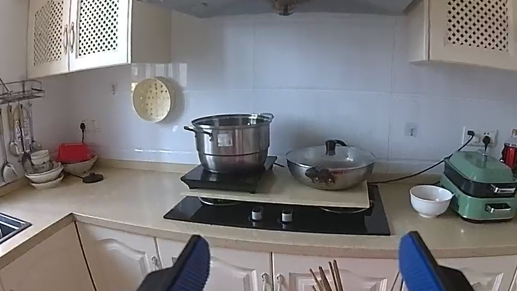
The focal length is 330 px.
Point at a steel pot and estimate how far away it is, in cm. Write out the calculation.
Location: (233, 142)
Edge pixels: (196, 144), (269, 143)
Span in the image = √((269 − 196)² + (144 − 143)²) = 73 px
True span ≈ 26.6 cm
Distance from the camera = focal length × true span ÷ span in the image = 330 × 26.6 ÷ 73 = 120.2 cm
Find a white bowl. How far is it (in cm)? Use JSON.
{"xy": [428, 201], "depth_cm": 103.0}
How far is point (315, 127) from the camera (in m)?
1.438
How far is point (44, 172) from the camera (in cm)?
125.5
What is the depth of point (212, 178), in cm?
111.6
